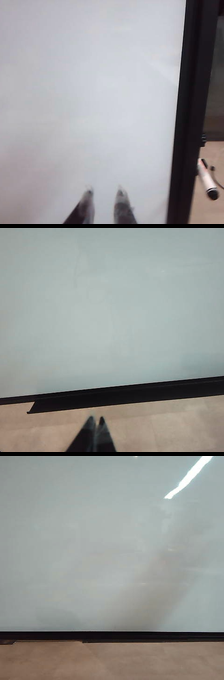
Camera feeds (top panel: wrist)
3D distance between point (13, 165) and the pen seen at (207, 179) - 29.8 centimeters.
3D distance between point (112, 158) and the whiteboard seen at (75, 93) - 11.9 centimeters.
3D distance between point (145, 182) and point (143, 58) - 19.9 centimeters.
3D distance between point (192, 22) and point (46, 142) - 26.5 centimeters.
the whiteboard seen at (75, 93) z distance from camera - 30.5 centimeters.
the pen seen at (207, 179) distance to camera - 30.2 centimeters.
